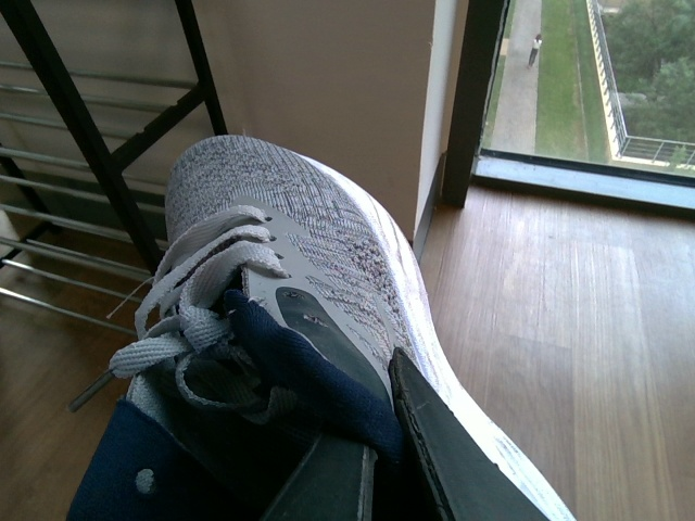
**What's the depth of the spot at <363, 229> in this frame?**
The spot at <363, 229> sits about 0.153m away.

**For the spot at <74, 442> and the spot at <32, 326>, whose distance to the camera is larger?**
Farther: the spot at <32, 326>

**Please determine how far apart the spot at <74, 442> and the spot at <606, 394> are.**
I'd say 0.808m.

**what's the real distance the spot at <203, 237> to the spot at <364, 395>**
Looks like 0.088m.

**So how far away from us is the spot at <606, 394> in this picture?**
It's roughly 0.633m from the lens.

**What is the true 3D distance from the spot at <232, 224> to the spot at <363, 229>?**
Looks like 0.045m.

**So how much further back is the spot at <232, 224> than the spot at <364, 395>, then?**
0.070m more distance.

